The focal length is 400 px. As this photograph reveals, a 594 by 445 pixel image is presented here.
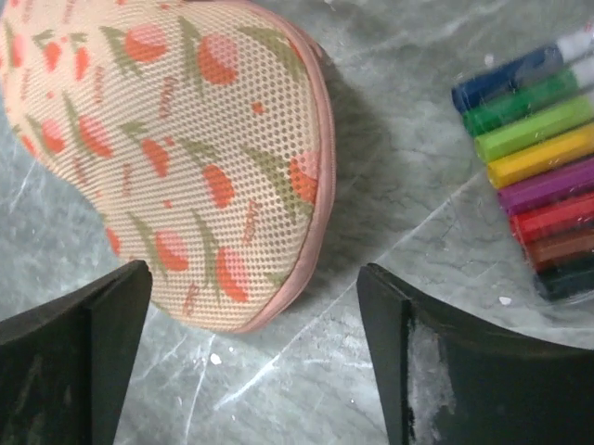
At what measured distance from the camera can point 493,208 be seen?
0.611 feet

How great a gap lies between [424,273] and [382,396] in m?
0.091

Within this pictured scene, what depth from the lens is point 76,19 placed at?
0.768 feet

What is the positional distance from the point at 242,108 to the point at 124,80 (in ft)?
0.249

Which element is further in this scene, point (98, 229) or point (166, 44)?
point (98, 229)

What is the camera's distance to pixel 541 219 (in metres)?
0.166

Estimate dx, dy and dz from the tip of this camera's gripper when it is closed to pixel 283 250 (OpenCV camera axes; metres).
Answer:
(0.010, -0.006, 0.029)

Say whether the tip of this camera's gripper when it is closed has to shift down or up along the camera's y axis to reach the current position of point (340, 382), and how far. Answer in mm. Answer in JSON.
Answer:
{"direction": "down", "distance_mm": 68}

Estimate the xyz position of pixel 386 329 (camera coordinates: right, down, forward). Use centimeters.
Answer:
(2.5, 3.0, 11.6)

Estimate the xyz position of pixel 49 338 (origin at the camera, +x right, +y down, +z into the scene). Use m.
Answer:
(-0.050, 0.024, 0.078)

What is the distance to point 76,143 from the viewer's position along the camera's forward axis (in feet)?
0.786

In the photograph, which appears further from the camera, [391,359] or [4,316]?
[4,316]

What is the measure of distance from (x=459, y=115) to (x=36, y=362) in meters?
0.190

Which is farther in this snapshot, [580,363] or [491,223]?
[491,223]

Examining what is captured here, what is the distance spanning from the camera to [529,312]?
180mm

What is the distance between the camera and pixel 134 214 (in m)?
0.233

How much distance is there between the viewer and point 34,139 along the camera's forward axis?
0.272m

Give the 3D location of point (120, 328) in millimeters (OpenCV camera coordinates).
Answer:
(-53, 32, 116)

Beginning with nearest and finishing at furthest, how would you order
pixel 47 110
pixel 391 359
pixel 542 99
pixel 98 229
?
pixel 391 359, pixel 542 99, pixel 47 110, pixel 98 229

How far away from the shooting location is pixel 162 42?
196 mm

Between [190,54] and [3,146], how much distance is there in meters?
0.316

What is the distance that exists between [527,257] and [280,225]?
0.342 ft

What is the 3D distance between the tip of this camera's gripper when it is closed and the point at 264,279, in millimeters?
38

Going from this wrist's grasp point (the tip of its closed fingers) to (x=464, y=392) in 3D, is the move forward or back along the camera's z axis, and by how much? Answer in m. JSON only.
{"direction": "back", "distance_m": 0.077}

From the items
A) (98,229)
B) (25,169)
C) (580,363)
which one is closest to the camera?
(580,363)

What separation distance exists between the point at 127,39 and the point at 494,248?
208 mm

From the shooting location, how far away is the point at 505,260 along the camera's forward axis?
0.604 feet
